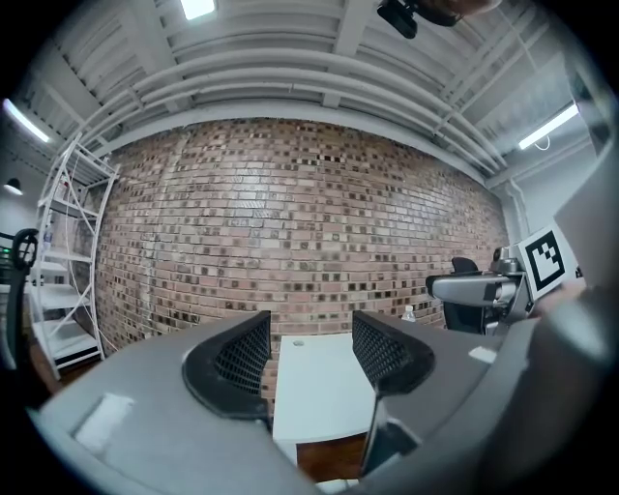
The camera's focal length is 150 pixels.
What is the depth value of the spot at pixel column 273, row 248? Report lengths in millimetres. A rough figure will do. Number only.
=> 814
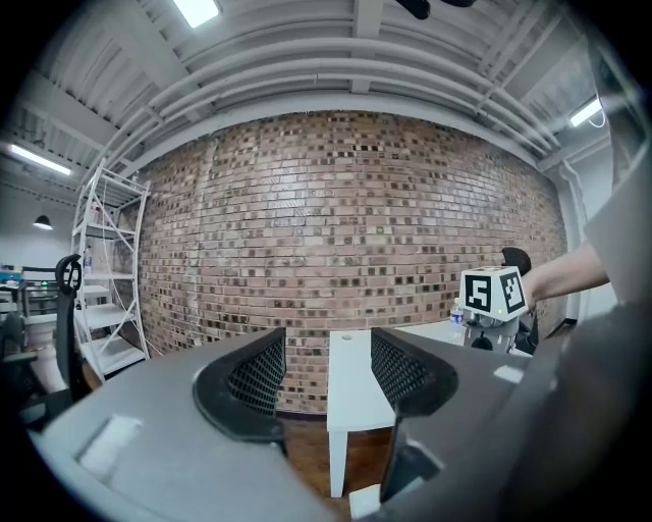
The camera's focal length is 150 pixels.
What is the depth value of the table seen at column 351, row 383? Report lengths in millimetres. A rough figure will do. Number only.
=> 407
